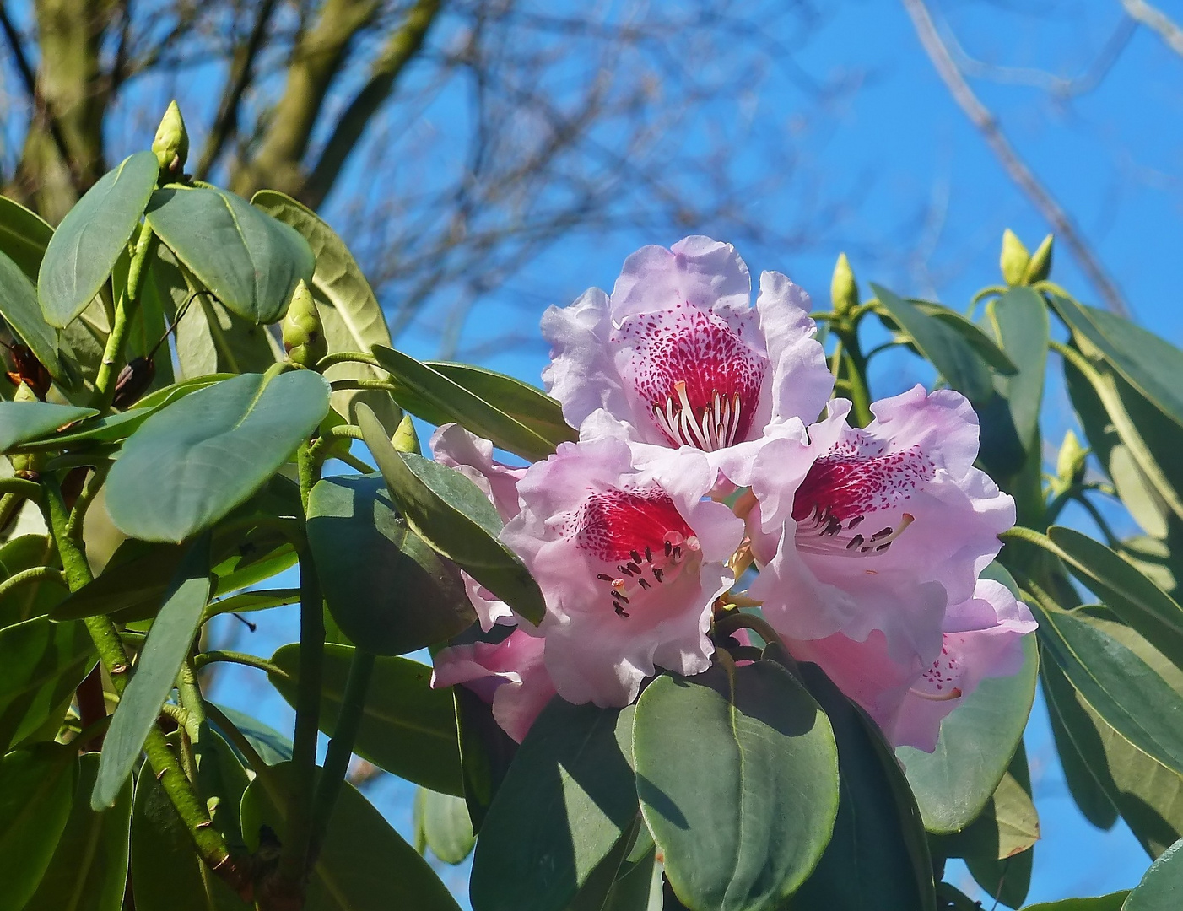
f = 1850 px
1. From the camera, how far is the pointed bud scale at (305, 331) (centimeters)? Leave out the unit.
47.0
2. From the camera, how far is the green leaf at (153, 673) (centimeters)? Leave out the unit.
38.9
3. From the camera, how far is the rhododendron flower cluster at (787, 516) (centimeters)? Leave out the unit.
43.0
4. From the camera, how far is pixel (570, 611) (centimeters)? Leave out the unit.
44.9
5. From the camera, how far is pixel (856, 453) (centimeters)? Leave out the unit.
46.0
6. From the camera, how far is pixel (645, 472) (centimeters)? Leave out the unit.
44.7
